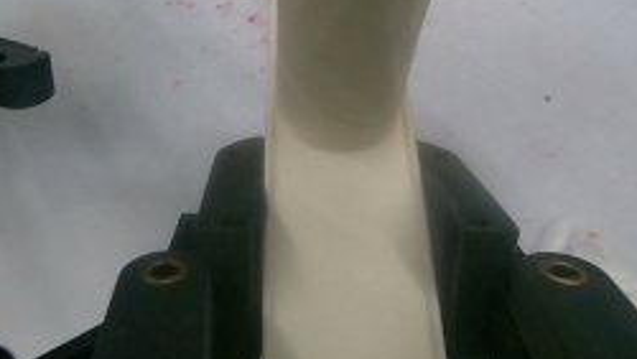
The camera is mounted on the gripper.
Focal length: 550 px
(1) Checking: how far is point <447, 44> from my camera right now?
Solution: 24.4 centimeters
(2) Checking: how far is point <235, 21> from my camera right now?
Solution: 26.2 centimeters
(3) Checking: how far is point <592, 225> from my camera right now?
Solution: 18.7 centimeters
